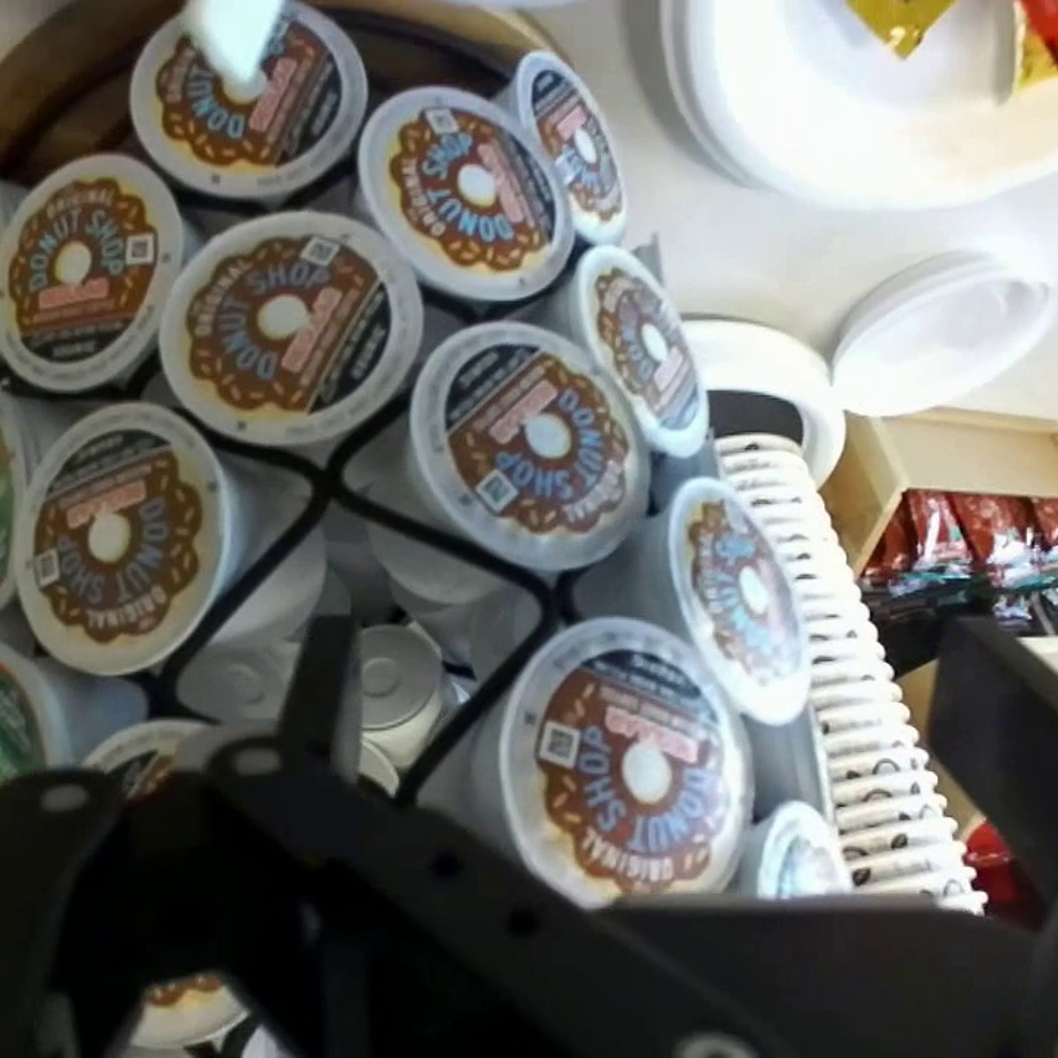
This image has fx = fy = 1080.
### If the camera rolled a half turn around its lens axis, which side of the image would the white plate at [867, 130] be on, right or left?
left

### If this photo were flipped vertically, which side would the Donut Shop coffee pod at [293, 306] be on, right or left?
left

